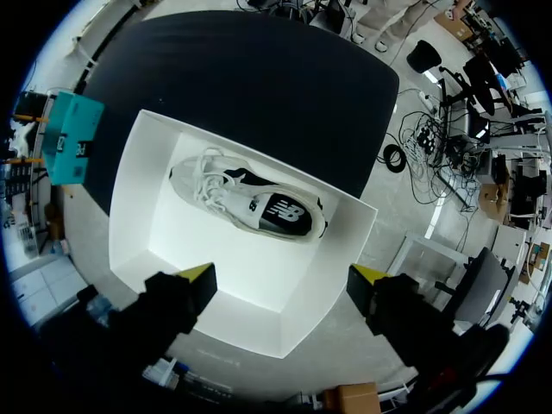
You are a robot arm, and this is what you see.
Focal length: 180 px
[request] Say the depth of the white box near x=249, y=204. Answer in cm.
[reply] Its depth is about 24.4 cm.
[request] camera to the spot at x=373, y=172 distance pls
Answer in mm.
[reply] Looks like 1087 mm.
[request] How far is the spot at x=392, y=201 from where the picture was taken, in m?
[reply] Depth: 1.109 m.
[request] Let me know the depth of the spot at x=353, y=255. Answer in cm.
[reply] Maybe 22.7 cm.
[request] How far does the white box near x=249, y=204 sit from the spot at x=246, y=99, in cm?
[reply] Just about 23.1 cm.
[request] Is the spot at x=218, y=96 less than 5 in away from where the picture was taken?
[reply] No.
